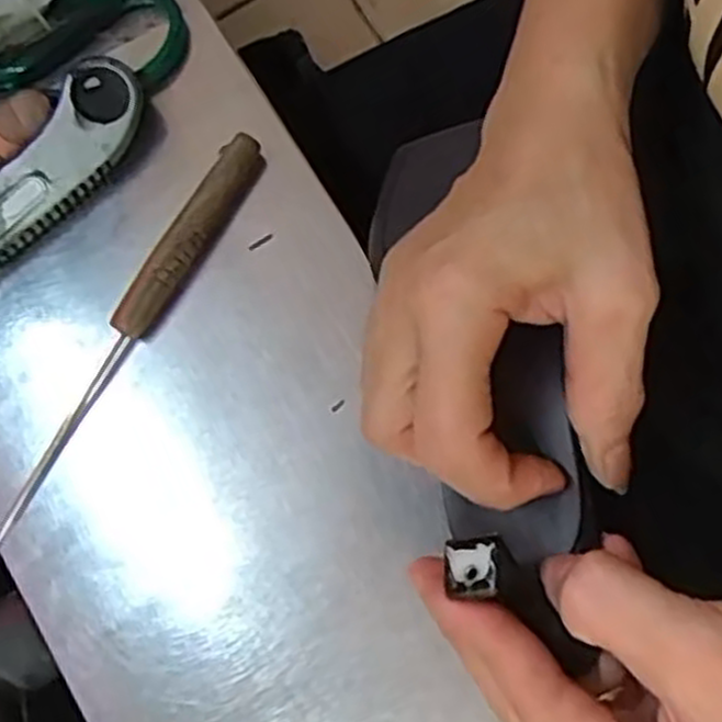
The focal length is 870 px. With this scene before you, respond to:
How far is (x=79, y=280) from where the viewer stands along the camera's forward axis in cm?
39.2

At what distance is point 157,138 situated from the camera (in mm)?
404

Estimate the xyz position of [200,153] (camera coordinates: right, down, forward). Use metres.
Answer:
(-0.074, -0.097, 0.402)

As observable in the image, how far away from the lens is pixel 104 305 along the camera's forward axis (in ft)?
1.28

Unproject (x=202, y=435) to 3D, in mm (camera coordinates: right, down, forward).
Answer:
(-67, 31, 375)

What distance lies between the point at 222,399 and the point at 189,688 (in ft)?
0.38

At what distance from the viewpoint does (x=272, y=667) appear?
35.7cm

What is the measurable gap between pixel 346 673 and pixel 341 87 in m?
0.32

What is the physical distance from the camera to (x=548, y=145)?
25.8 centimetres

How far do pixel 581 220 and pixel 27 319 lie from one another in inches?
9.93

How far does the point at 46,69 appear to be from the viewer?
40.9cm

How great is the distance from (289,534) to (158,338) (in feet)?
0.33

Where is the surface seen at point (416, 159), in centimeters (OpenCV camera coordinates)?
(2.5, -8.9, 38.0)

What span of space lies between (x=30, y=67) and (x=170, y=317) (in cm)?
13.9

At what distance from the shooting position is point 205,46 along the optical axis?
41.0cm

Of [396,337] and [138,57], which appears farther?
[138,57]

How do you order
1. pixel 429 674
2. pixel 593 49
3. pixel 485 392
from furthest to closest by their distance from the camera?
pixel 429 674 → pixel 593 49 → pixel 485 392

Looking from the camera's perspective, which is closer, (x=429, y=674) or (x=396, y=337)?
(x=396, y=337)

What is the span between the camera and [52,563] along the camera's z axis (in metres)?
0.37

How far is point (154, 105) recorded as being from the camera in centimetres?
40.7

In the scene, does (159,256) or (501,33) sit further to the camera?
(501,33)

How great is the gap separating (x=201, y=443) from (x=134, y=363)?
0.153 ft

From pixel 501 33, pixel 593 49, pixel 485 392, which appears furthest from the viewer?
pixel 501 33
